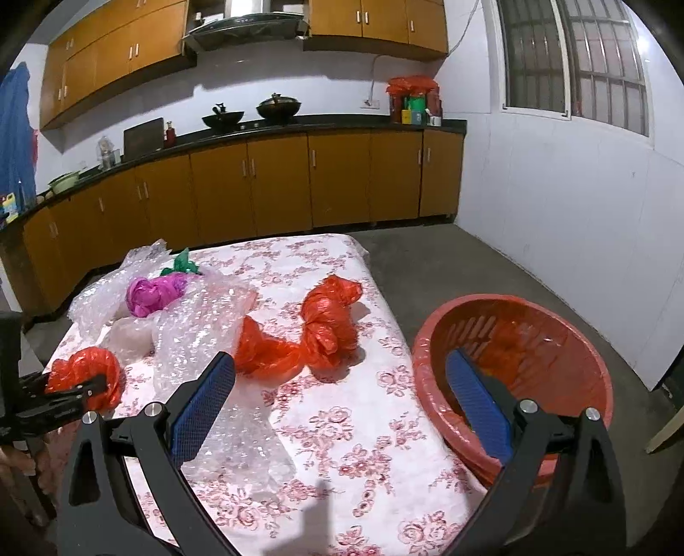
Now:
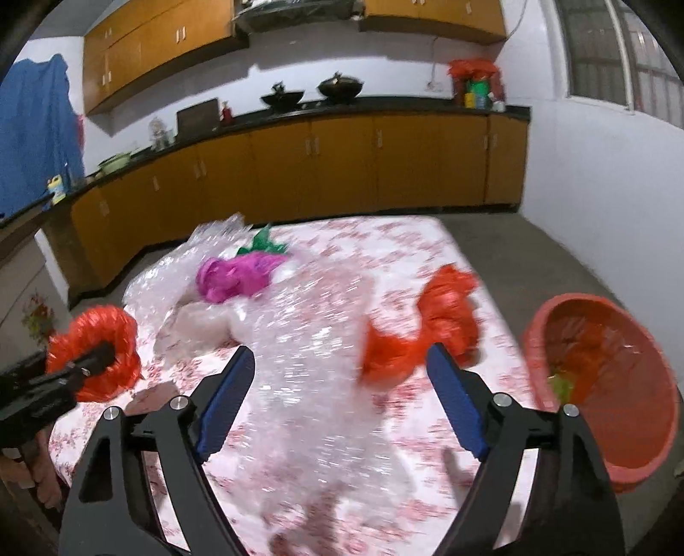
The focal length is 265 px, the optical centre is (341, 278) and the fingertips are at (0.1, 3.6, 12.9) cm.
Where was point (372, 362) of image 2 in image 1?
[259, 362]
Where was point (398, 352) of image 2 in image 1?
[284, 353]
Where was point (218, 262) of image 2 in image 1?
[142, 282]
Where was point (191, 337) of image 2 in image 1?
[123, 347]
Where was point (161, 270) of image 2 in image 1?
[98, 289]
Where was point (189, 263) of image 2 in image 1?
[120, 282]
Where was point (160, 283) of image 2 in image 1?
[97, 301]
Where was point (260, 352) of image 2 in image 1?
[160, 349]
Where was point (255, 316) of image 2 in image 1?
[161, 324]
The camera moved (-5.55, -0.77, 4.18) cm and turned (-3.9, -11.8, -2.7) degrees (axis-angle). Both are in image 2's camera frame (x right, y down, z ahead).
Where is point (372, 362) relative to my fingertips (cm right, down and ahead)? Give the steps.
Same point in image 1: (259, 362)
Lens distortion: too large to triangulate
Estimated depth ≈ 19.9 cm
Right of the camera ≈ 2.5 cm
Down from the camera ≈ 6.6 cm
Offset = (right, down, depth) − fingertips = (2.5, 6.6, 19.9) − (0.1, 3.6, 12.9) = (2.4, 3.0, 7.0) cm
Is that point where the fingertips would close? no
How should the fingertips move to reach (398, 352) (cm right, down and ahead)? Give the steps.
Same point in image 1: (284, 353)
Lens distortion: too large to triangulate
Estimated depth ≈ 21.2 cm
Right of the camera ≈ 4.8 cm
Down from the camera ≈ 6.2 cm
Offset = (right, down, depth) − fingertips = (4.8, 6.2, 21.2) − (0.1, 3.6, 12.9) = (4.7, 2.6, 8.3) cm
Is that point where the fingertips would close? no
